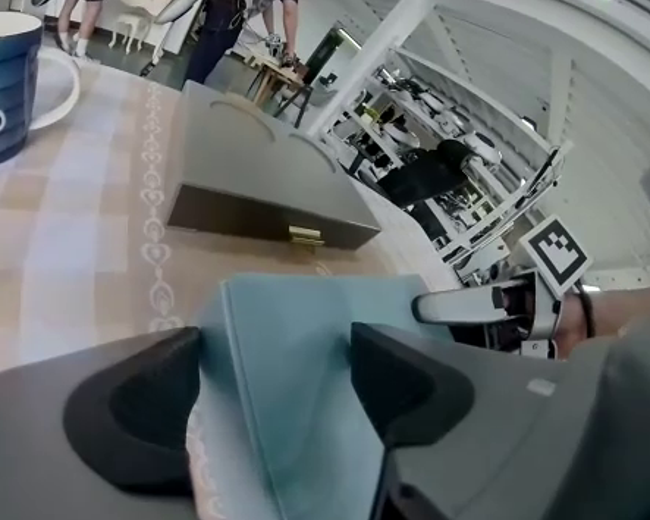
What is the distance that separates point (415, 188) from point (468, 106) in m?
1.234

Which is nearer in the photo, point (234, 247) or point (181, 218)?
point (181, 218)

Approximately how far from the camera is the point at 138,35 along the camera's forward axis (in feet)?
3.203

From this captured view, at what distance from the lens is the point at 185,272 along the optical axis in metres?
0.125

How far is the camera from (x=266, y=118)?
23.4cm

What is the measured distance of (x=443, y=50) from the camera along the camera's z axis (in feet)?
7.105

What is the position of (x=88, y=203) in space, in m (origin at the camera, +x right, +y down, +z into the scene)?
(-0.147, -0.029, 0.088)

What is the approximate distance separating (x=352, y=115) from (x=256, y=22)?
3217 mm

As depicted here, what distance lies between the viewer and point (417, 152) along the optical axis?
65.56 inches

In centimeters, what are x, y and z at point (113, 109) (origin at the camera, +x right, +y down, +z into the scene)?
(-19.9, -14.0, 11.9)

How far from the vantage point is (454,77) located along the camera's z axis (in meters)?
1.289

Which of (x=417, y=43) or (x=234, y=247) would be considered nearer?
(x=234, y=247)

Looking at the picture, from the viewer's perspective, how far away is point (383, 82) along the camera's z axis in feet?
5.368

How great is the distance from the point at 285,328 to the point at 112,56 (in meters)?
2.589

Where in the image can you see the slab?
(302, 463)

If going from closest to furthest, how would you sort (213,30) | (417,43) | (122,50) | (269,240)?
1. (269,240)
2. (213,30)
3. (122,50)
4. (417,43)

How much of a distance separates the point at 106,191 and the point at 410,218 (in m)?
0.708

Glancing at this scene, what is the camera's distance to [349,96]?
197.6cm
